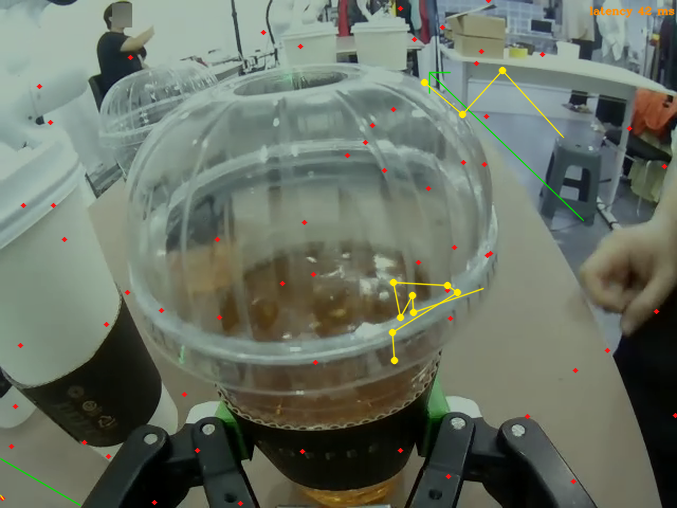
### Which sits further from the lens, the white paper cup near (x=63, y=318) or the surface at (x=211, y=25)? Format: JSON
{"value": "surface at (x=211, y=25)"}

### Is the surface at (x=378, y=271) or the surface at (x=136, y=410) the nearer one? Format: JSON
{"value": "surface at (x=378, y=271)"}

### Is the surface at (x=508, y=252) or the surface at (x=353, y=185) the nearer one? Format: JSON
{"value": "surface at (x=353, y=185)"}

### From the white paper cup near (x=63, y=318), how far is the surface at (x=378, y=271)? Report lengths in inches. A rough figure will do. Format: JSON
{"value_in": 5}

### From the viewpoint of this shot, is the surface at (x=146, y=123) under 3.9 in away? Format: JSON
{"value": false}

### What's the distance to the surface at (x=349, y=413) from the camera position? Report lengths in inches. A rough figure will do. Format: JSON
{"value_in": 3}

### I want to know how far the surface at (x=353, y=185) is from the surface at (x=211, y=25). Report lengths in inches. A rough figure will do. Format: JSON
{"value_in": 105}

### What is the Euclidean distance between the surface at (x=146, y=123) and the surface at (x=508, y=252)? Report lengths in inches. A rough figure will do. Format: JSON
{"value_in": 12}

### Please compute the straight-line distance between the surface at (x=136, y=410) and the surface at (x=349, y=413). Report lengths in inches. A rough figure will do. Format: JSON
{"value_in": 5}

